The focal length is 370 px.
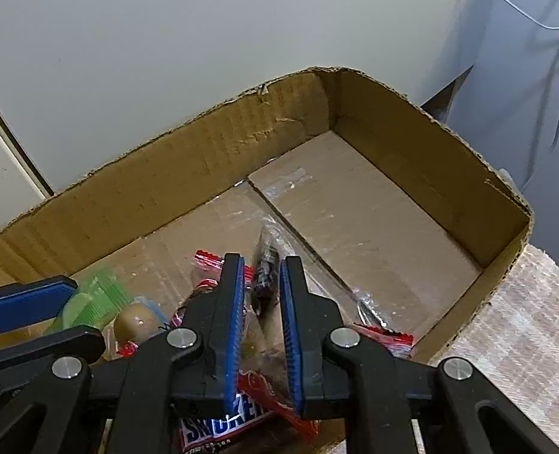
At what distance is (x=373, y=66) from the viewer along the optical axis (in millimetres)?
341

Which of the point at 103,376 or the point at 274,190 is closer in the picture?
the point at 103,376

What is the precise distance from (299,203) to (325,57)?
5.29 inches

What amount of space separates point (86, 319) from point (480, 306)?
0.158 meters

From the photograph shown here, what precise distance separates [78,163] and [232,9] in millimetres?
133

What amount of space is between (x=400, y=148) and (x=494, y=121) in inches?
19.21

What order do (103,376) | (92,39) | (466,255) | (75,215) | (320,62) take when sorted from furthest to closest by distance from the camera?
(320,62)
(466,255)
(75,215)
(92,39)
(103,376)

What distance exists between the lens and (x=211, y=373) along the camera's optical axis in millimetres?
74

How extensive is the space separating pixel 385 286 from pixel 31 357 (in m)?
0.179

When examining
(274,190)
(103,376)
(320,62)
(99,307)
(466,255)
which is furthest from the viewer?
(320,62)

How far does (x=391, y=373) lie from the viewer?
0.238ft

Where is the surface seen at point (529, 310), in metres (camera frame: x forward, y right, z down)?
(0.191, 0.157, 0.059)

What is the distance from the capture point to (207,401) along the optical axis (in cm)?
6.9

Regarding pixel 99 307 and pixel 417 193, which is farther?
pixel 417 193

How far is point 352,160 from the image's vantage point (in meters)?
0.256

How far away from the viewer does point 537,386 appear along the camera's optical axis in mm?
165

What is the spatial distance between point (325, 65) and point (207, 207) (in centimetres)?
16.0

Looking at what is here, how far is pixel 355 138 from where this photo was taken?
0.258 meters

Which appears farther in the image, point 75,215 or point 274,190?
point 274,190

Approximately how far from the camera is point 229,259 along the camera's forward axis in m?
0.117

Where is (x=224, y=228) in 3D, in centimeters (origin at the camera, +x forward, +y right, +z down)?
(23.3, -3.5, 0.1)

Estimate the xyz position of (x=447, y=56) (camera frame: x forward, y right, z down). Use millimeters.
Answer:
(445, 243, -232)

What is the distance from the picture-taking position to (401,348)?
0.165 m
